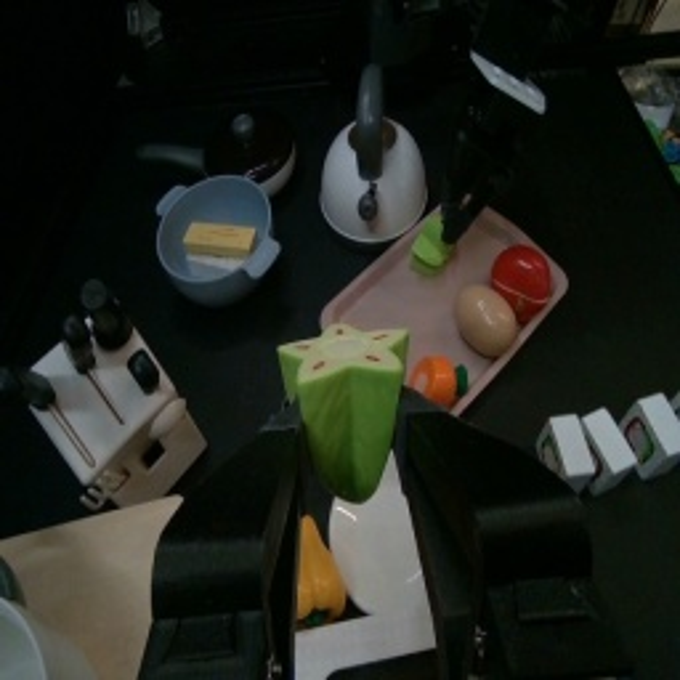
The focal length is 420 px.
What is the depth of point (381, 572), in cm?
30.8
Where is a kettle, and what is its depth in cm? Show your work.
Pixel: (373, 189)
Endpoints: (335, 141), (423, 179)
Size in pixels = sqrt((423 - 335)**2 + (179 - 141)**2) = 96 px
Physical size ~ 10.2 cm
Distance from the camera = focal length * physical size / size in pixels = 420 * 10.2 / 96 = 44.6 cm
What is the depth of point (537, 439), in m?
0.34
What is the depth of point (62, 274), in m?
0.48
